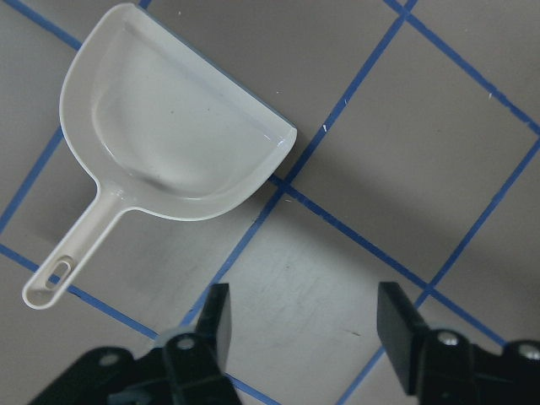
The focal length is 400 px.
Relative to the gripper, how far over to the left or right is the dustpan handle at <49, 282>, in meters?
left by 0.251
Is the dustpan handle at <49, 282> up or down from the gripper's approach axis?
down
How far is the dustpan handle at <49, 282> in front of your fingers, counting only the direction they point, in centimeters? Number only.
22.6
